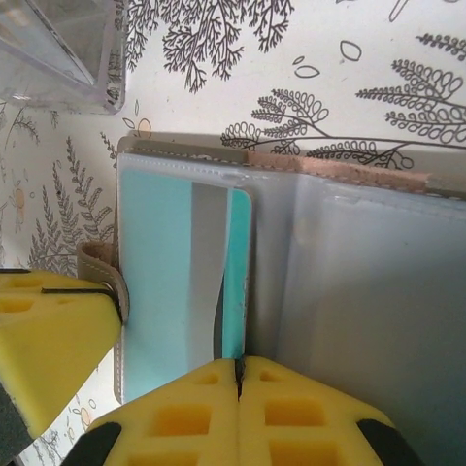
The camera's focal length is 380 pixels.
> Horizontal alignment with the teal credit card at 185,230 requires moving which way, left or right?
left
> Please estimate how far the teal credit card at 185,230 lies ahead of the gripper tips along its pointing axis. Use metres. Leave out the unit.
0.023
